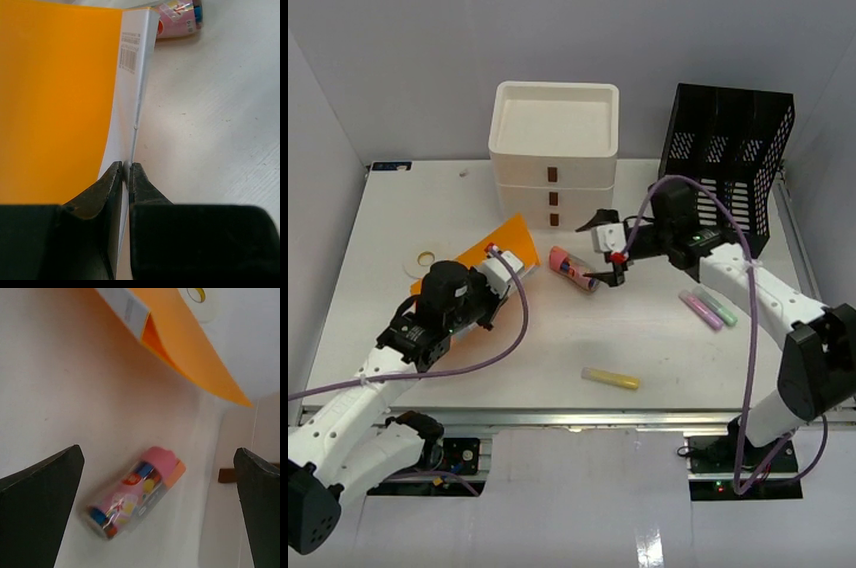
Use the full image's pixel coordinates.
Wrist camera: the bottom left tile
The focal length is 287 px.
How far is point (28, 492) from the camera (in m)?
0.094
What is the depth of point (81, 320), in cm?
37.9
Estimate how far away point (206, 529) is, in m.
0.407
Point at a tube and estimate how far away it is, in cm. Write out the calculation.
Position in the image: (136, 494)
Edge pixels: (94, 530), (174, 455)
Apparent span = √((174 − 94)² + (530 − 455)²) = 110 px
True span ≈ 12.9 cm
Distance from the camera = focal length × true span / apparent span = 287 × 12.9 / 110 = 33.7 cm
